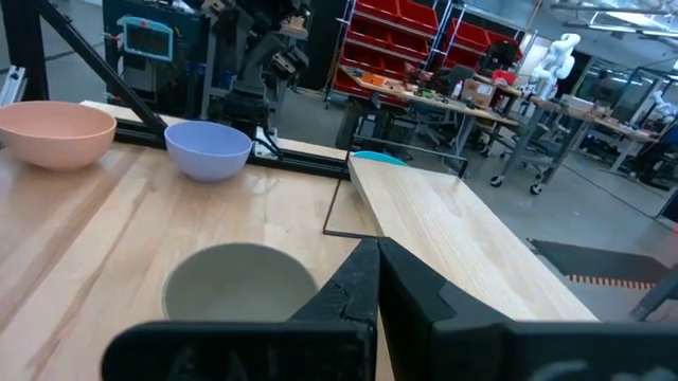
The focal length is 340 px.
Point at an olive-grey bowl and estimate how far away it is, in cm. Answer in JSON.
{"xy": [237, 284], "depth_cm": 39.2}
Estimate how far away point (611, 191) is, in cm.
479.6
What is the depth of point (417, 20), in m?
3.643
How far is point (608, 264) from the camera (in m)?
2.760
